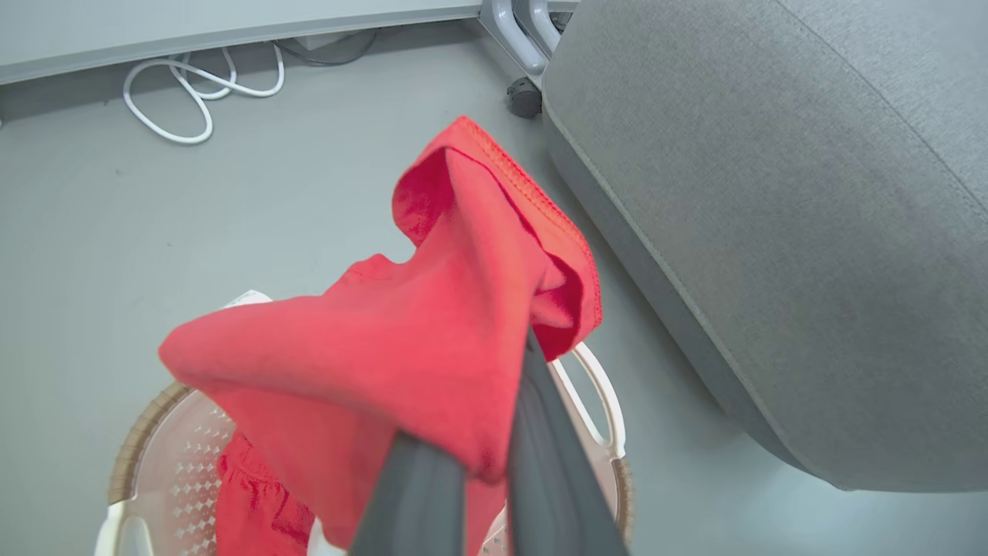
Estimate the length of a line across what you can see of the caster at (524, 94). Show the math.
Physical size ≈ 6.3 cm
Endpoints: (524, 78), (524, 118)
Apparent size = 118 - 78 = 40 px
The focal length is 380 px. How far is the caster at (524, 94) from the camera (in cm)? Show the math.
Distance from the camera = focal length * physical size / apparent size = 380 * 6.3 / 40 = 59.9 cm
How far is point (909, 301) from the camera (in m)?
0.245
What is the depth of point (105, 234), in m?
0.389
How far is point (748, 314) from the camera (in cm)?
34.3
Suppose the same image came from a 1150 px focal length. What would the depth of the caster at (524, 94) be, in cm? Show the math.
Distance from the camera = focal length * physical size / apparent size = 1150 * 6.3 / 40 = 181.1 cm
